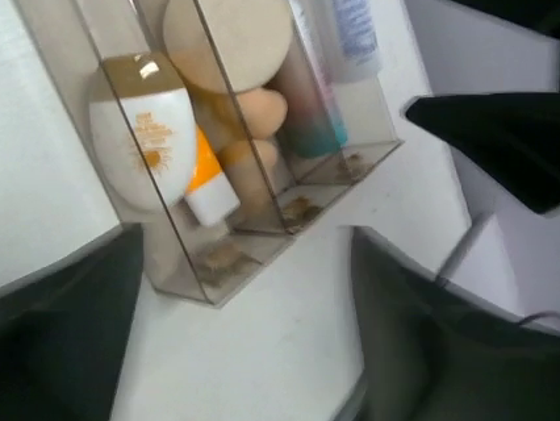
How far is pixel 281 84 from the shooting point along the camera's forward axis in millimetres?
396

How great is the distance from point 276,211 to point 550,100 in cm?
19.9

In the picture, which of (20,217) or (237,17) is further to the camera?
(237,17)

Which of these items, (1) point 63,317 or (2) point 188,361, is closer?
(1) point 63,317

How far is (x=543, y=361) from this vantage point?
1.87 inches

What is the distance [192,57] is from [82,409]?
275mm

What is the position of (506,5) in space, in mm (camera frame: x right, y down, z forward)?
(117, -106, 263)

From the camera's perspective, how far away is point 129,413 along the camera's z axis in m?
0.341

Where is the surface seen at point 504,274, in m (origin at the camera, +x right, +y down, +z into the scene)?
(0.323, 0.091, 0.759)

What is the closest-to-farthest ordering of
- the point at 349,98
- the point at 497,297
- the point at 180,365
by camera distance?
the point at 180,365, the point at 349,98, the point at 497,297

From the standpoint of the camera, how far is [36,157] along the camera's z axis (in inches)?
11.62

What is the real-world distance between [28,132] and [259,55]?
15.8cm

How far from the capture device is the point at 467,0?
266 millimetres

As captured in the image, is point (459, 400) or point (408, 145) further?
point (408, 145)

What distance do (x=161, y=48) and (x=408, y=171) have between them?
333 millimetres

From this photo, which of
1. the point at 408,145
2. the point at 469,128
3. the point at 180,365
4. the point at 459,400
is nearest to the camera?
the point at 459,400

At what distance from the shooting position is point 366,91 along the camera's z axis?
0.446 m

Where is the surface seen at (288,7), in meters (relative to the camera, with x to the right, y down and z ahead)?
(0.006, -0.142, 0.353)

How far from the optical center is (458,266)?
0.661 metres

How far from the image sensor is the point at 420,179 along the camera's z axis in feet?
1.987

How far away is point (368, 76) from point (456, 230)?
0.333 m

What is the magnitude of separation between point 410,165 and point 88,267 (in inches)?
20.68

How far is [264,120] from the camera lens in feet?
1.248
